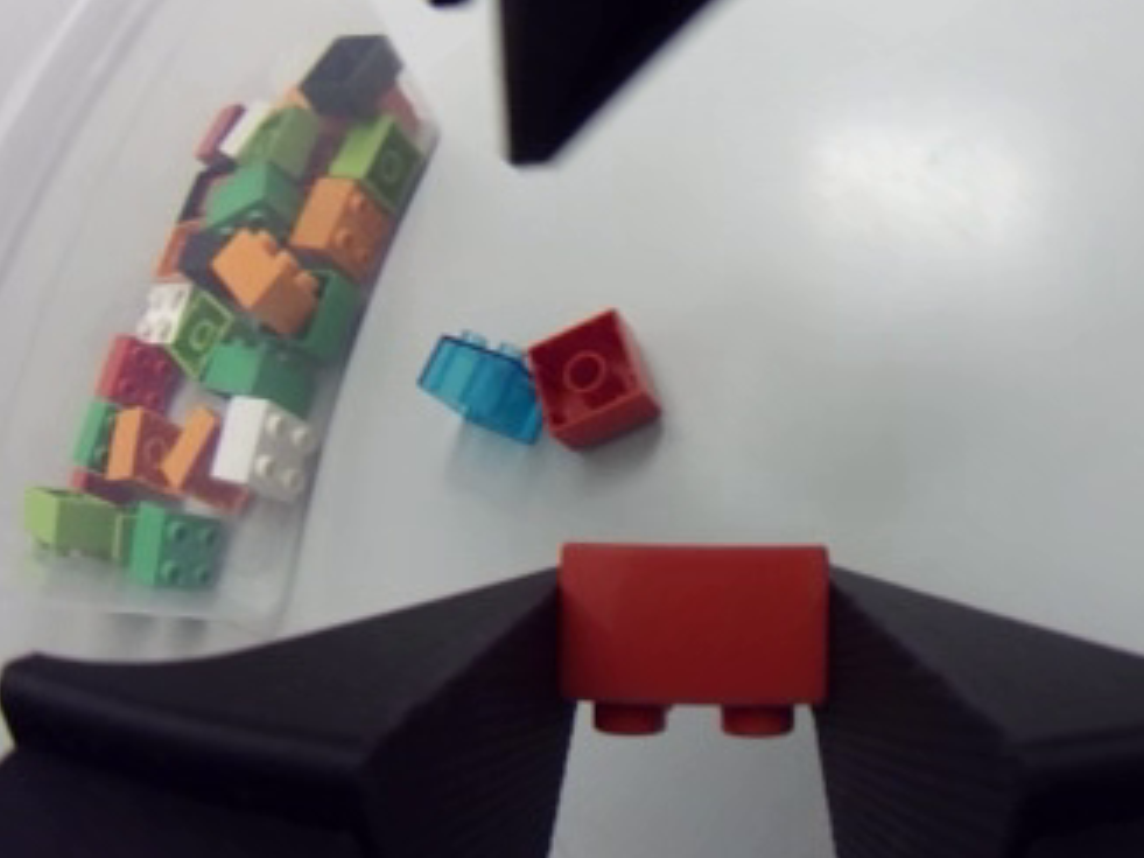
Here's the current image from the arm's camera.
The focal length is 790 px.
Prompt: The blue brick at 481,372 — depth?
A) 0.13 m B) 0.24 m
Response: B

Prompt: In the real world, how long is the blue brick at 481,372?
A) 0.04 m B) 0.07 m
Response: A

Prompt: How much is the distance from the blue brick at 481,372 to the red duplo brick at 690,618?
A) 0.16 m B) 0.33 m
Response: A

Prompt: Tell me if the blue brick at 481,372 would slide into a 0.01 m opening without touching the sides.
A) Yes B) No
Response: B

